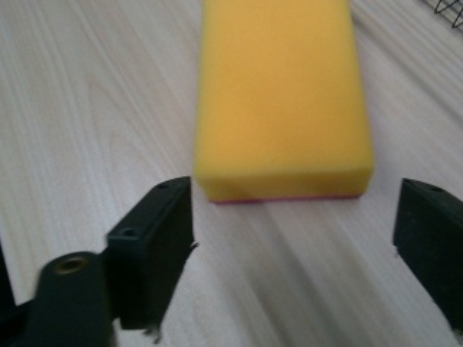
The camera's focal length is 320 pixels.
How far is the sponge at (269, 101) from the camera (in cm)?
13.4
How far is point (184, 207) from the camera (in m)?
0.085
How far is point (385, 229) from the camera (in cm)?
13.5
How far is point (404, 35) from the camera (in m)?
0.170
